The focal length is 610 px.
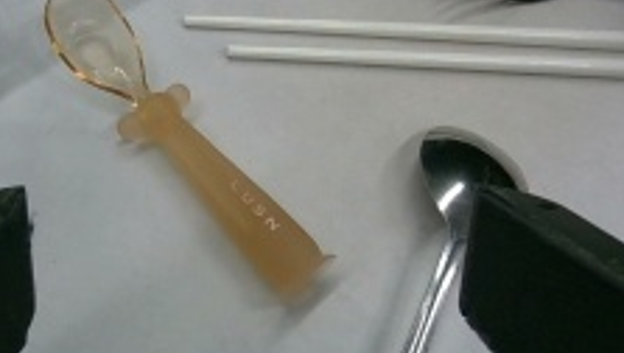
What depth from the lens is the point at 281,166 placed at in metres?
0.203

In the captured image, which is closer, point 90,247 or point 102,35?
point 90,247

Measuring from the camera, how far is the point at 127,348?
162mm

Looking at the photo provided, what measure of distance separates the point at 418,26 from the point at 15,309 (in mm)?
198

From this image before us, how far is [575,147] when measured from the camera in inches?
9.30

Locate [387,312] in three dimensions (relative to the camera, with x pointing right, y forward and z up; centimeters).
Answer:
(2.2, 18.7, -4.0)

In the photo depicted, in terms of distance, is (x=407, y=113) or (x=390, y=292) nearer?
(x=390, y=292)

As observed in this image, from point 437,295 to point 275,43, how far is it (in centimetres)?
10.6

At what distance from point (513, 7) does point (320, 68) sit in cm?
9.2

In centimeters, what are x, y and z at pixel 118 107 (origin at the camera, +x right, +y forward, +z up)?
(-6.5, 19.9, 2.3)

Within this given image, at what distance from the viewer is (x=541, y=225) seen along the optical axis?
0.292ft

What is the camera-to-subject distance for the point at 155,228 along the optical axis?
0.596 feet

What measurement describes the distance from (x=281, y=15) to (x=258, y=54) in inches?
0.93

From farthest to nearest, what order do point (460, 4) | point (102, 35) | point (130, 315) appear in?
point (460, 4) → point (102, 35) → point (130, 315)

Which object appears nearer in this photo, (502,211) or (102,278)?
(502,211)

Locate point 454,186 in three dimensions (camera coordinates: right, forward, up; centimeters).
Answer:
(4.4, 20.6, -0.3)

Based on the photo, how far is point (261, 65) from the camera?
0.222m

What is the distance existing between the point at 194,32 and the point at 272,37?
0.030 m

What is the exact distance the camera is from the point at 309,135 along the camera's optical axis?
212 millimetres

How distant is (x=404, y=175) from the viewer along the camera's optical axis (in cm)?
21.3

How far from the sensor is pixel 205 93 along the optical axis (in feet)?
0.690

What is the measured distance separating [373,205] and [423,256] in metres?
0.022

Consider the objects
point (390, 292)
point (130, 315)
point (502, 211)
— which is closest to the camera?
point (502, 211)
